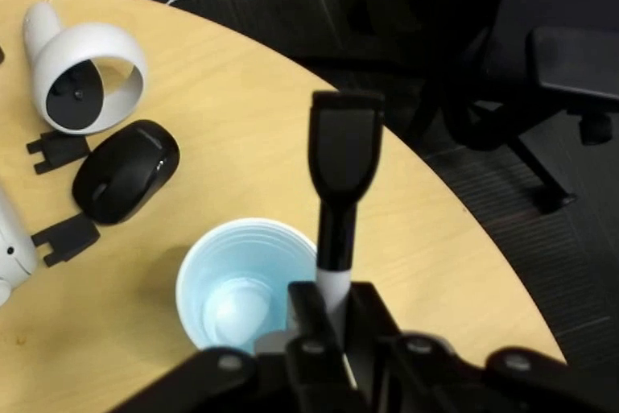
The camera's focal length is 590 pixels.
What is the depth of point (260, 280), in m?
0.455
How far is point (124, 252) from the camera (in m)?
0.482
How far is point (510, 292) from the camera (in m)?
0.484
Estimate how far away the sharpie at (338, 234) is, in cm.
16.2
